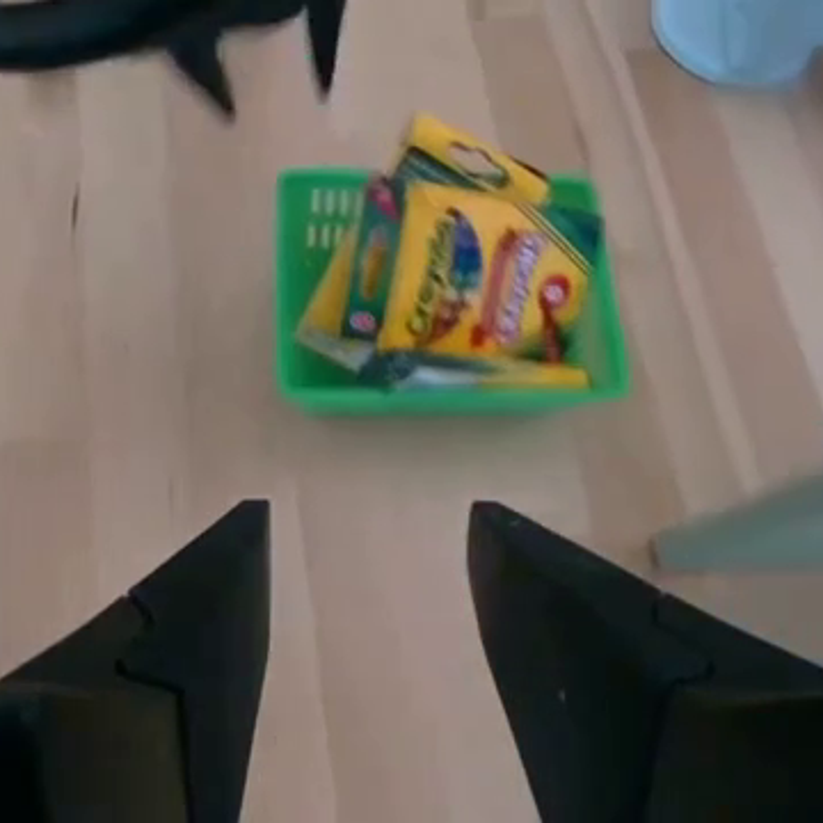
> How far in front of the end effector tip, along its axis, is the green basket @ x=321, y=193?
235mm
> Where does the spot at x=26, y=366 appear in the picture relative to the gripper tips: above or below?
above
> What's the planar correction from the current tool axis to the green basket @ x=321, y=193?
6mm left, then 30mm up
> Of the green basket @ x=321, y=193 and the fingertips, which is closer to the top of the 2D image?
the green basket @ x=321, y=193
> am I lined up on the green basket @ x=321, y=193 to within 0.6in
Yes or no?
no
